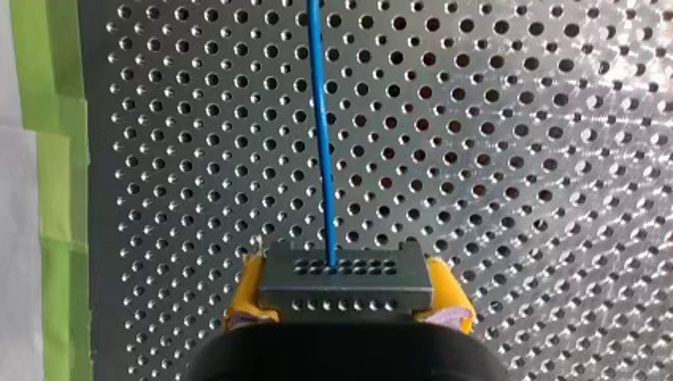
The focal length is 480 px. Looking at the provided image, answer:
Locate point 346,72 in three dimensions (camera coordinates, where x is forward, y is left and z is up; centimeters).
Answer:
(30.9, -0.5, 8.5)

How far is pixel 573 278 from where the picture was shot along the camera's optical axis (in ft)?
1.034

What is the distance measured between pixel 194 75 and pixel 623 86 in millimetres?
267

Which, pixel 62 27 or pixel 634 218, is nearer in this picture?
pixel 634 218

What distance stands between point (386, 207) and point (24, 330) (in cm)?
31.7

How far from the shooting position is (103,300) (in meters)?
0.373

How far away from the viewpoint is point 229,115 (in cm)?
32.3

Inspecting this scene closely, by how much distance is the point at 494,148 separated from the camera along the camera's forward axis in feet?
0.992

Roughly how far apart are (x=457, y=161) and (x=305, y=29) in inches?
5.04

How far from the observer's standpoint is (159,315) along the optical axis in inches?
14.52

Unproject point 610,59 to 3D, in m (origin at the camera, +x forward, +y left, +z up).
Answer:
(0.281, -0.159, 0.085)

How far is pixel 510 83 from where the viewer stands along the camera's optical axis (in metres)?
0.294

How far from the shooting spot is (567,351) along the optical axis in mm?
331

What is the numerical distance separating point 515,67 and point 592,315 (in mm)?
172

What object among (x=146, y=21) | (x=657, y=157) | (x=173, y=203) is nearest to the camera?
(x=657, y=157)

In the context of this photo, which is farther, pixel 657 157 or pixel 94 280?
pixel 94 280

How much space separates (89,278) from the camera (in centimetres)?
37.0

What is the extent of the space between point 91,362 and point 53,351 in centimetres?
3.4

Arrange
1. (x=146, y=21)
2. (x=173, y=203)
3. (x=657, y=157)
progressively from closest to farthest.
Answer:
(x=657, y=157)
(x=146, y=21)
(x=173, y=203)

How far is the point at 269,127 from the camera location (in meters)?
0.320

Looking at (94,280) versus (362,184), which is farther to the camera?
(94,280)

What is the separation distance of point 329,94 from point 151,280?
0.640 ft

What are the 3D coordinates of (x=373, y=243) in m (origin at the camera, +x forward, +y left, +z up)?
(0.330, -0.024, -0.028)
